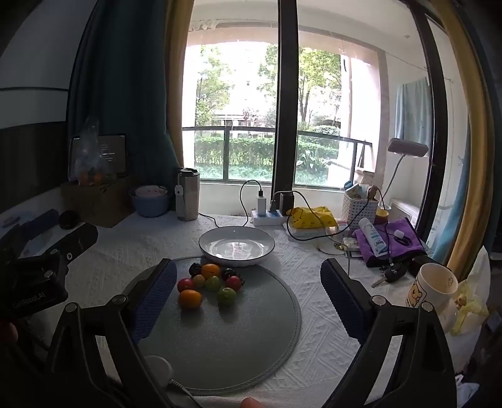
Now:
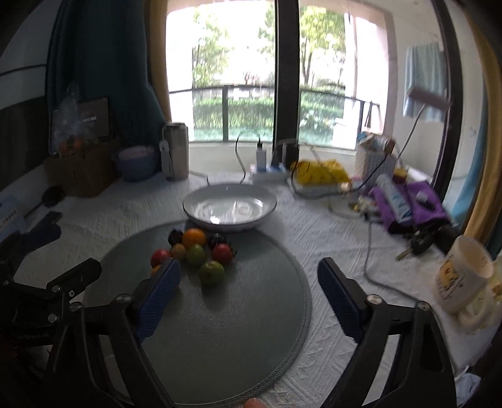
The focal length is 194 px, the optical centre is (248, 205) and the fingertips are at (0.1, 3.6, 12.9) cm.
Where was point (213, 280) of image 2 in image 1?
[228, 301]
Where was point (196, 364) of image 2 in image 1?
[216, 360]
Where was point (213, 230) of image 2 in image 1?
[225, 265]
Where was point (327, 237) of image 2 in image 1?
[314, 271]
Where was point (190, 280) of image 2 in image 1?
[209, 301]
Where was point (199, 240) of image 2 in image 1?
[216, 272]
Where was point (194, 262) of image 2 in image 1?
[211, 289]
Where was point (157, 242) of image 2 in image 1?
[179, 273]
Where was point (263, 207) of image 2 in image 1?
[264, 247]
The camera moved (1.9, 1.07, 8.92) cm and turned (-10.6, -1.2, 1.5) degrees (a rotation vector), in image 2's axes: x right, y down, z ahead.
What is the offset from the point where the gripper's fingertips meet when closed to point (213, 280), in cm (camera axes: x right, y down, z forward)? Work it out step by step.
Match in image 1: (228, 301)
Lens distortion: small
Corrected for the turn = (228, 301) rotated by (10.6, 1.2, -1.5) degrees = (235, 260)
Parallax in x = 235 - 213 = 22 px
Pixels from centre = 235 - 248 = -13 px
Depth = (focal length × move right - pixels from centre × move ahead) / parallax = (194 × 1.9 - (-13) × 8.92) / 22 = (368.6 - (-115.96)) / 22 = 484.56 / 22 = 22.0 cm
Right of the camera ≈ -4.2 cm
Down from the camera ≈ 9.1 cm
Offset = (right, down, depth) - fingertips = (-4.2, 9.1, 22.0) - (0.1, 3.6, 12.9) = (-4.3, 5.5, 9.1) cm
Between the fingers? no
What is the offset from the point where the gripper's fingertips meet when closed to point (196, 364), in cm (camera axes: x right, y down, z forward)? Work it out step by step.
Match in image 1: (216, 360)
Lens distortion: significant, but it mostly cancels in the depth
Corrected for the turn = (216, 360) rotated by (10.6, 1.2, -1.5) degrees = (227, 309)
Parallax in y = 309 - 364 = -55 px
Pixels from centre = 309 - 205 = 104 px
Depth = (focal length × move down - pixels from centre × move ahead) / parallax = (194 × 1.07 - 104 × 8.92) / (-55) = (207.58 - 927.68) / (-55) = -720.1 / (-55) = 13.1 cm
Right of the camera ≈ -4.8 cm
Down from the camera ≈ 15.0 cm
Offset = (right, down, depth) - fingertips = (-4.8, 15.0, 13.1) - (0.1, 3.6, 12.9) = (-4.9, 11.4, 0.2) cm
Between the fingers? no
